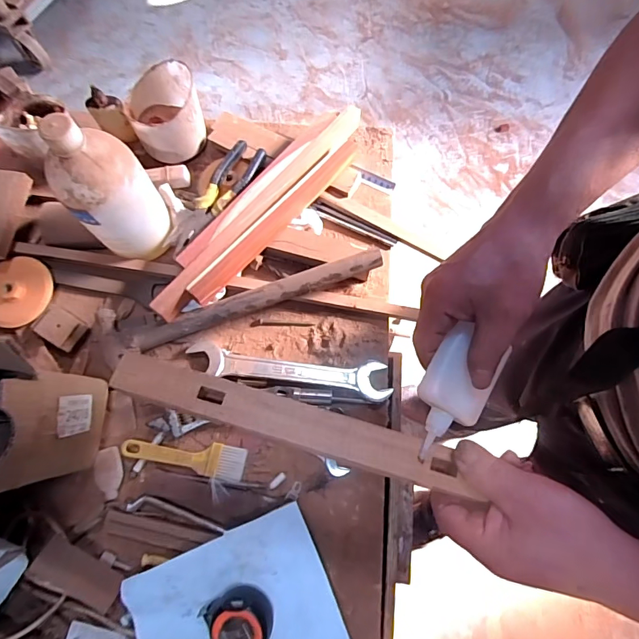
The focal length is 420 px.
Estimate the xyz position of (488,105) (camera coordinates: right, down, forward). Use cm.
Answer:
(60.7, -76.5, 150.1)

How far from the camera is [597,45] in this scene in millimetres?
1560

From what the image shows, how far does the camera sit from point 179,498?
488 millimetres

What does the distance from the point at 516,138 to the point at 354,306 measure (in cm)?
126.5

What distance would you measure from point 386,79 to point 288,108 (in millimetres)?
383

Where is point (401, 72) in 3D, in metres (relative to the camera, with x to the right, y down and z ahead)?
(0.301, -0.905, 1.539)

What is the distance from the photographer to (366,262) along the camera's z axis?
518mm

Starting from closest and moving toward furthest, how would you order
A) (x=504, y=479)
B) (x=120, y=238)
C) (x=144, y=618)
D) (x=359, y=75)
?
(x=504, y=479)
(x=144, y=618)
(x=120, y=238)
(x=359, y=75)

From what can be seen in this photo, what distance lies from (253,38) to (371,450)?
171.9 cm

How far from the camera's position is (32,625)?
0.441m

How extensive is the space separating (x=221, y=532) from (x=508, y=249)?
0.415 meters

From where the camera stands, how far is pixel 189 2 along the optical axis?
158.5 cm

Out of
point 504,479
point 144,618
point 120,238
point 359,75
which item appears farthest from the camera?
point 359,75

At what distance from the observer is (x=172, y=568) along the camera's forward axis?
17.49 inches

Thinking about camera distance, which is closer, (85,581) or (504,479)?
(504,479)

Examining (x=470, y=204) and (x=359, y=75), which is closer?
(x=470, y=204)

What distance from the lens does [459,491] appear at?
29.8 cm

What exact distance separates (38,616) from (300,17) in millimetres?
1846

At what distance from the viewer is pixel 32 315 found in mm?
550

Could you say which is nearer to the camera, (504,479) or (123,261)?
(504,479)

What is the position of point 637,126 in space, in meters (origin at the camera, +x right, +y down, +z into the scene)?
(0.219, -0.133, 0.288)

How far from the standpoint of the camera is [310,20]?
1.566 m

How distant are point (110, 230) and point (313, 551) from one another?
1.418 ft
